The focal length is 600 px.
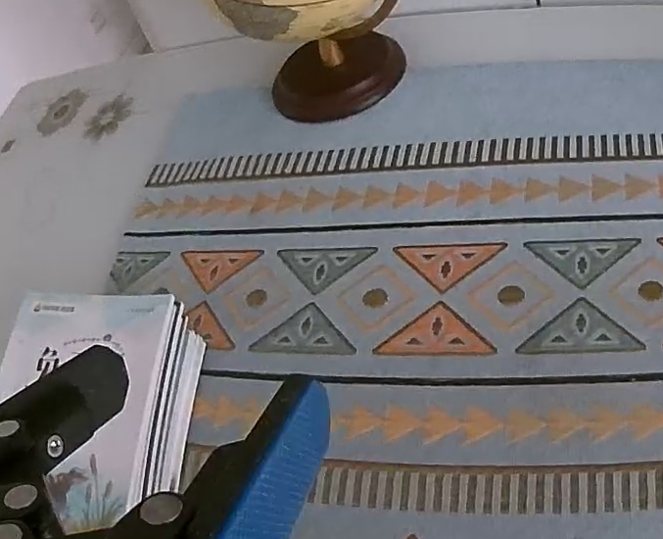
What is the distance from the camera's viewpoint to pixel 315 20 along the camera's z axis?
1.480 ft

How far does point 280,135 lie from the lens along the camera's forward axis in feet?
1.867

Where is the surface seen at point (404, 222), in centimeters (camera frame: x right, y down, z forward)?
(5.7, -3.6, 46.6)

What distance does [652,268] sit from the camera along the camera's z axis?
37.4cm

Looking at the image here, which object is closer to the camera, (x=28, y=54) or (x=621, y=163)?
(x=621, y=163)

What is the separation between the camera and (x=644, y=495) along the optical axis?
0.302 metres

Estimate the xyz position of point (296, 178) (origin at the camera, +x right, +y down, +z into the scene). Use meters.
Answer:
(-0.032, -0.078, 0.531)

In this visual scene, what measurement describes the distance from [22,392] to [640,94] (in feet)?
1.663

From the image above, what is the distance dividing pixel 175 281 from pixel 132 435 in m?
0.169

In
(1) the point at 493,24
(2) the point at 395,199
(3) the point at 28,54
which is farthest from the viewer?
(3) the point at 28,54

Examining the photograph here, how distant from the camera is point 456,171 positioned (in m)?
0.476

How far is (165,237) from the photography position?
1.798 feet

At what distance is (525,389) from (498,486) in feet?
0.216

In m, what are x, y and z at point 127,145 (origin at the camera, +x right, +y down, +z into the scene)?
(-0.238, -0.131, 0.652)

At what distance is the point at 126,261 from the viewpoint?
54.9cm

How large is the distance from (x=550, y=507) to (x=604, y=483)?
3.5cm

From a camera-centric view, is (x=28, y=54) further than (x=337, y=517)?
Yes

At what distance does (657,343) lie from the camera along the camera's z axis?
34.6 cm

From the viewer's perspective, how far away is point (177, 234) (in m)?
0.544

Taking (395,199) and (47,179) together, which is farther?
(47,179)

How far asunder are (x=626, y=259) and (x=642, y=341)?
65 mm

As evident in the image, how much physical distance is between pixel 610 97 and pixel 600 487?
333 mm

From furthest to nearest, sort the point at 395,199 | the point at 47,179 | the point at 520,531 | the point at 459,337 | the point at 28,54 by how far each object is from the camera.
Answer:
the point at 28,54 > the point at 47,179 > the point at 395,199 > the point at 459,337 > the point at 520,531
